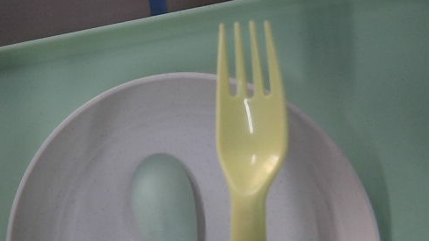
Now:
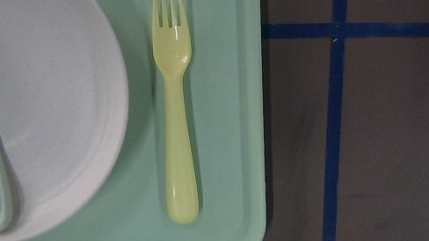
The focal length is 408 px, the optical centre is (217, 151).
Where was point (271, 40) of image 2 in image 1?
out of view
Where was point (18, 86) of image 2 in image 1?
[228, 239]
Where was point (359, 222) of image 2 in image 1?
out of view
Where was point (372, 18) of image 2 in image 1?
out of view
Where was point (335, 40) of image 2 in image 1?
out of view
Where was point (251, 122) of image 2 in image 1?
out of view
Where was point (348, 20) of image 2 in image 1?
out of view
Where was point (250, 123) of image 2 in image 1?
out of view
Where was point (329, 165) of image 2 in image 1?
out of view
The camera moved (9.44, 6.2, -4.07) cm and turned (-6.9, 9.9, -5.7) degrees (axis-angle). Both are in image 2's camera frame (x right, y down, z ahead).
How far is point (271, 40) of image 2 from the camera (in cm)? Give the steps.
Same point in image 1: out of view, so can't triangulate
Estimated depth ≈ 27.6 cm
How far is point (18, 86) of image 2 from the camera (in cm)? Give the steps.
Same point in image 1: (228, 239)
Lens distortion: small
Without the rotation = (228, 239) rotated by (6.9, -9.9, 5.7) degrees = (151, 186)
Parallax in x = 151 − 18 = 133 px
Pixels from centre = 151 − 217 = -66 px
Depth = (focal length × move right − pixels from centre × move ahead) / parallax = (408 × 9.44 − (-66) × (-4.07)) / 133 = (3851.52 − 268.62) / 133 = 3582.9 / 133 = 26.9 cm
